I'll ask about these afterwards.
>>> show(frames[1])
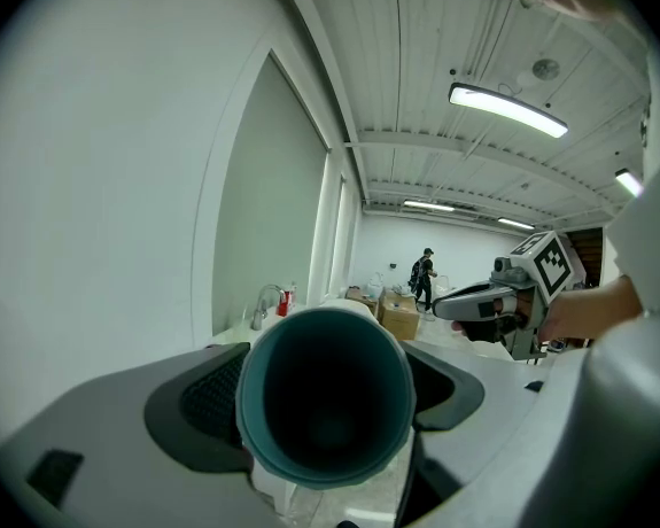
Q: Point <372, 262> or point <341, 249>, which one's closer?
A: point <341, 249>
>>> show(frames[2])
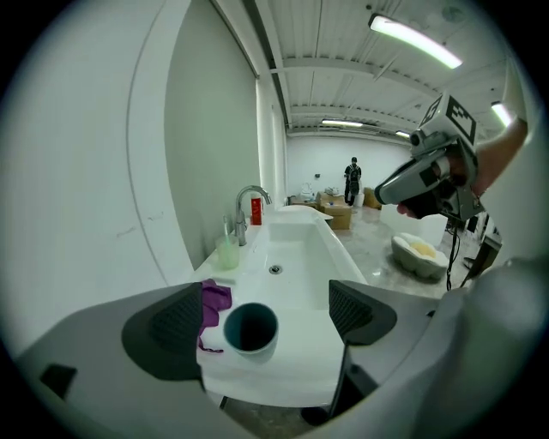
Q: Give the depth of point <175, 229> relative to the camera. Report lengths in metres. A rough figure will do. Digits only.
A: 0.3
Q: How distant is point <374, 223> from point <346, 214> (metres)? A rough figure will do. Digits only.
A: 1.1
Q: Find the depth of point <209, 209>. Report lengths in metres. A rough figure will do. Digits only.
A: 0.6
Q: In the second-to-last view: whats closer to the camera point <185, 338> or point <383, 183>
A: point <185, 338>
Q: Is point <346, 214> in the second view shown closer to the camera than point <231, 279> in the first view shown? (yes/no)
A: No
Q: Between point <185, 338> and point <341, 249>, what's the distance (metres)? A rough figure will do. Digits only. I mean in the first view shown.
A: 2.8
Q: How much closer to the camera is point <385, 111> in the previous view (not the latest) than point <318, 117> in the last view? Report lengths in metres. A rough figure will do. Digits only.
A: 1.6
